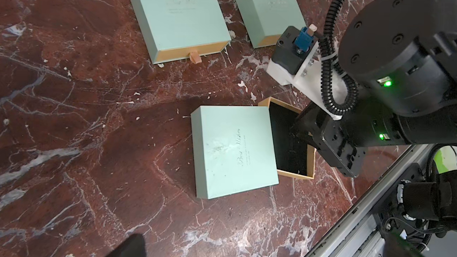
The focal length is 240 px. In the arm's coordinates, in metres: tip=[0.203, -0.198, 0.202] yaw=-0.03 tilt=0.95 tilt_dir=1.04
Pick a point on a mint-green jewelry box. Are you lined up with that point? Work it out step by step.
Mint-green jewelry box: pixel (233, 149)
Where the gripper would land if it went straight down: (161, 216)
Offset right in the picture ≈ 0.062 m
Offset up in the picture ≈ 0.065 m
Picture right, in the arm's axes = (cos(yaw), sin(yaw)) = (cos(-0.03), sin(-0.03)) = (1.000, -0.030)
Picture up, in the arm's axes = (-sin(yaw), cos(yaw)) = (0.030, 1.000)
Move = offset right × picture right + offset up × picture up = 0.062 × (1.000, -0.030) + 0.065 × (0.030, 1.000) = (0.064, 0.063) m
Goal = tip + move = (0.203, -0.198) + (0.064, 0.063) = (0.267, -0.135) m
Length of the move = √(0.064² + 0.063²) = 0.090 m
Lined up (within 0.02 m)? 0.090 ≥ 0.02, so no
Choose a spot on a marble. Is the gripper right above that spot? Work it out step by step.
Marble: pixel (58, 140)
Where the gripper would land if it went straight down: (161, 216)
Offset right in the picture ≈ -0.096 m
Offset up in the picture ≈ 0.063 m
Picture right, in the arm's axes = (cos(yaw), sin(yaw)) = (cos(-0.03), sin(-0.03)) = (1.000, -0.030)
Picture up, in the arm's axes = (-sin(yaw), cos(yaw)) = (0.030, 1.000)
Move = offset right × picture right + offset up × picture up = -0.096 × (1.000, -0.030) + 0.063 × (0.030, 1.000) = (-0.094, 0.066) m
Goal = tip + move = (0.203, -0.198) + (-0.094, 0.066) = (0.109, -0.132) m
Length of the move = √((-0.094)² + 0.066²) = 0.115 m
Lined up (within 0.02 m)? 0.115 ≥ 0.02, so no
